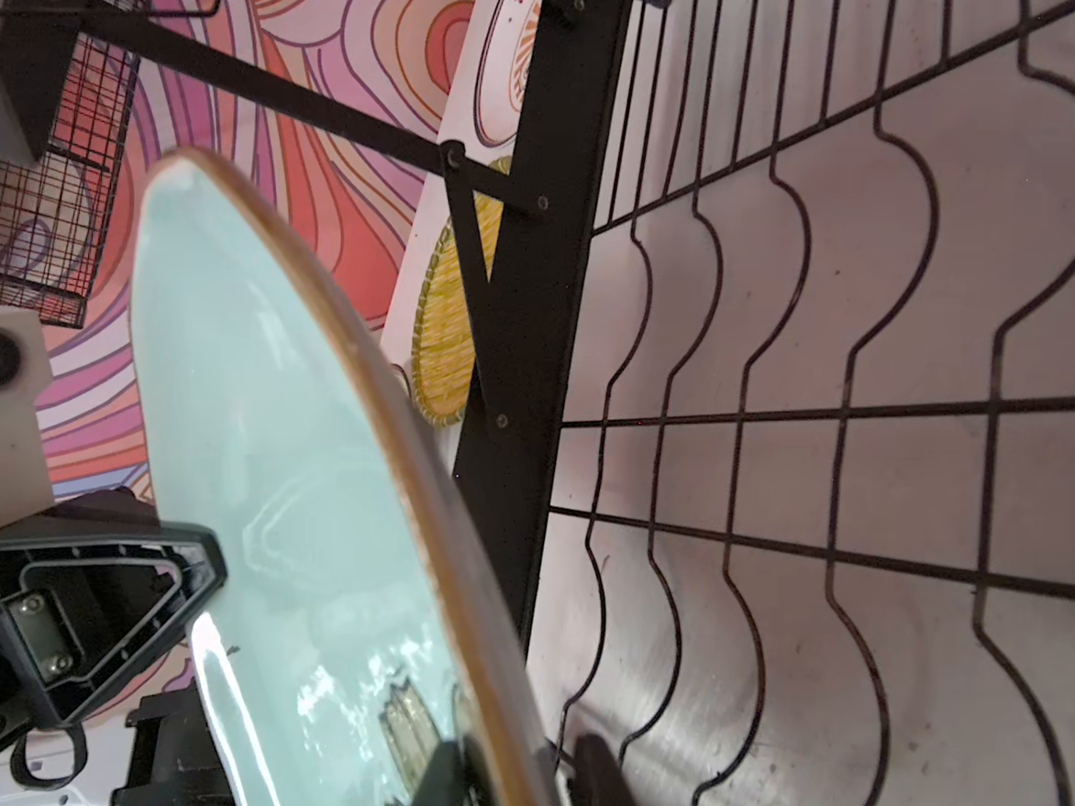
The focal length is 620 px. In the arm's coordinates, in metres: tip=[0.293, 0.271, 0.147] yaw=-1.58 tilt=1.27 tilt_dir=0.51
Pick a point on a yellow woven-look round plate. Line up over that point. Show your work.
Yellow woven-look round plate: at (442, 365)
Going straight down, the gripper lands at: (930, 774)
Error right in the image ≈ -0.264 m
Error up in the image ≈ 0.264 m
Image right, in the arm's axes = (cos(yaw), sin(yaw)) = (cos(-1.58), sin(-1.58)) = (-0.009, -1.000)
Image up, in the arm's axes = (-sin(yaw), cos(yaw)) = (1.000, -0.009)
Move = error right × image right + error up × image up = -0.264 × (-0.009, -1.000) + 0.264 × (1.000, -0.009) = (0.266, 0.262) m
New position = tip + move = (0.293, 0.271) + (0.266, 0.262) = (0.559, 0.533) m
Distance to move = √(0.266² + 0.262²) = 0.373 m
Lined up before moving (within 0.02 m)? 0.373 ≥ 0.02, so no
